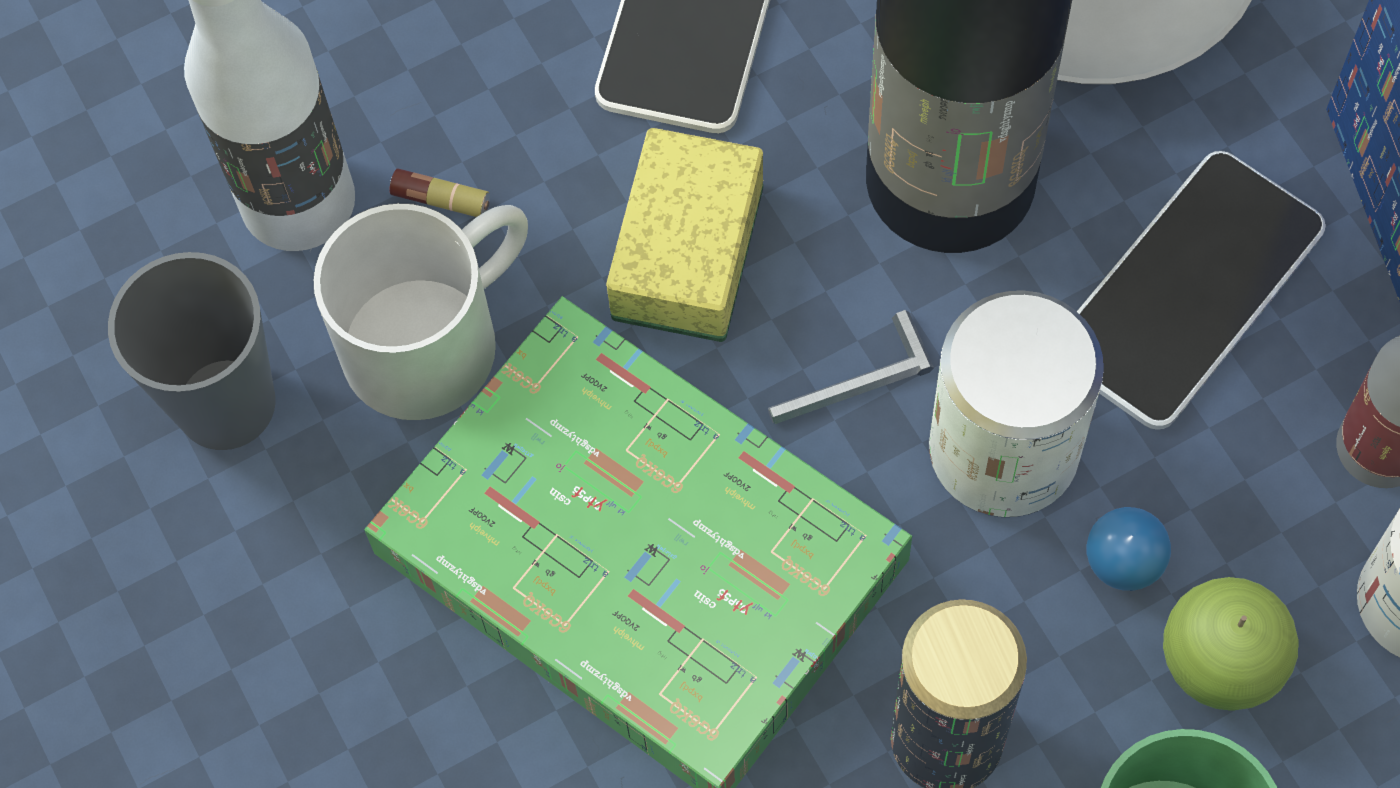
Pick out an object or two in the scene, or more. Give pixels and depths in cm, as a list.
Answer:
- hex key (865, 380): 129.8 cm
- mug (411, 299): 132.7 cm

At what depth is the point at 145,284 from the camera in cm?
123.7

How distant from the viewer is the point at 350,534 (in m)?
1.283

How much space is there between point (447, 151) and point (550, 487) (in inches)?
8.44

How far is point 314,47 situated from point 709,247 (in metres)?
0.257

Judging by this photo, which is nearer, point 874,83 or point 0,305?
point 874,83

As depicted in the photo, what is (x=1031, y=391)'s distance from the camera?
1183 mm

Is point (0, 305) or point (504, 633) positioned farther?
point (0, 305)

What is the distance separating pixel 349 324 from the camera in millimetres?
1320

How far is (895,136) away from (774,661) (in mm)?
257

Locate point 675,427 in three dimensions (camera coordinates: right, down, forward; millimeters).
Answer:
(-12, 16, 1261)

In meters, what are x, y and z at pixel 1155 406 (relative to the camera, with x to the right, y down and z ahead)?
(0.224, 0.006, 1.288)

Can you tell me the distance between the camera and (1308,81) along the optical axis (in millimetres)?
1366

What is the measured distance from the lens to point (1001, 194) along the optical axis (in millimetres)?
1284

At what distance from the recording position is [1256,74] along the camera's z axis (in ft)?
4.490

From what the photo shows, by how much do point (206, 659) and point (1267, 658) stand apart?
501mm

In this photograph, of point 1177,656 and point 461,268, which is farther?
point 461,268

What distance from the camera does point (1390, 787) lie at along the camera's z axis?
1.219 meters
